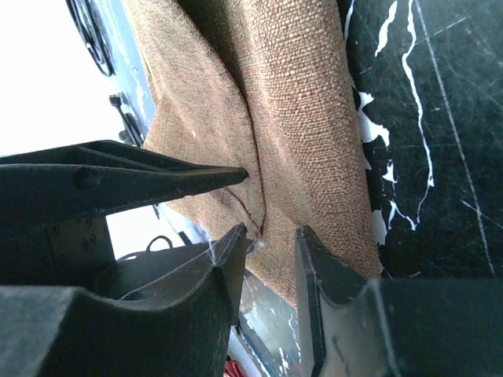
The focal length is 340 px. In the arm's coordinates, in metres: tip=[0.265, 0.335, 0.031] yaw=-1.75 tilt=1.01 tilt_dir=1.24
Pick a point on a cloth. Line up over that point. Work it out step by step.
Cloth: at (244, 60)
Spot straight below the gripper: (289, 221)
Error right in the picture: about -0.028 m
Error up in the picture: about 0.064 m
Picture right, in the arm's axes = (cos(yaw), sin(yaw)) = (cos(-1.75), sin(-1.75)) = (-0.178, -0.984)
Picture up, in the arm's axes = (-sin(yaw), cos(yaw)) = (0.984, -0.178)
Move = error right * picture right + error up * picture up = -0.028 * (-0.178, -0.984) + 0.064 * (0.984, -0.178) = (0.068, 0.016) m
Target = tip + move = (0.265, 0.335) + (0.068, 0.016) = (0.333, 0.351) m
Distance to move = sqrt(0.068^2 + 0.016^2) = 0.070 m
Lined up already (within 0.02 m)? 0.070 >= 0.02, so no
